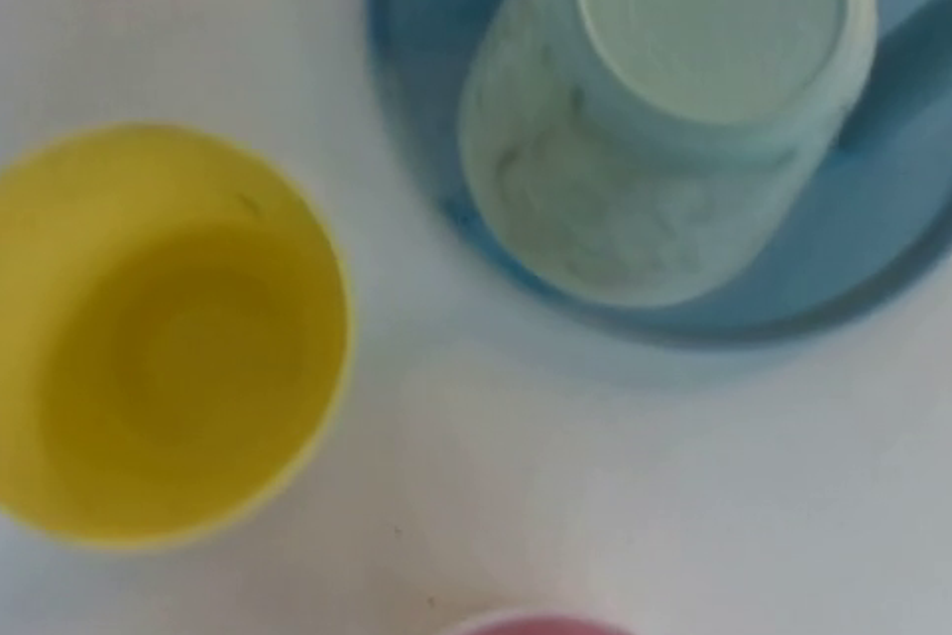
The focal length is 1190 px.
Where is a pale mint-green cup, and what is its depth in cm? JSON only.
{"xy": [671, 68], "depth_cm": 20.3}
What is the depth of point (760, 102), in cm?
20.4
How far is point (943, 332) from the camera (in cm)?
34.6
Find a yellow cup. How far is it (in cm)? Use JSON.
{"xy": [165, 292], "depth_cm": 30.5}
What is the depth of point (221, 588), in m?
0.304
